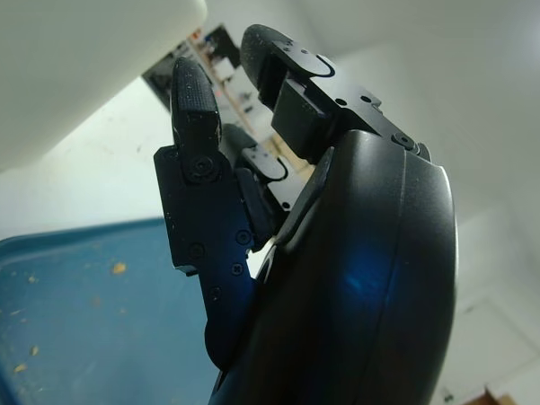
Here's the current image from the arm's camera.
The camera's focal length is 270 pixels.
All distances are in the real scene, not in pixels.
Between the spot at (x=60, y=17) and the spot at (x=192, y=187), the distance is eleven centimetres.
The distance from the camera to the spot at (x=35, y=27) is eleven centimetres.
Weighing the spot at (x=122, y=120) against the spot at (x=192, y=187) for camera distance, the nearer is the spot at (x=192, y=187).
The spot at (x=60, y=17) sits eleven centimetres from the camera.
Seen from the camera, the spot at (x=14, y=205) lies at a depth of sixteen centimetres.
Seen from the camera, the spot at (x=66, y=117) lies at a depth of fifteen centimetres.
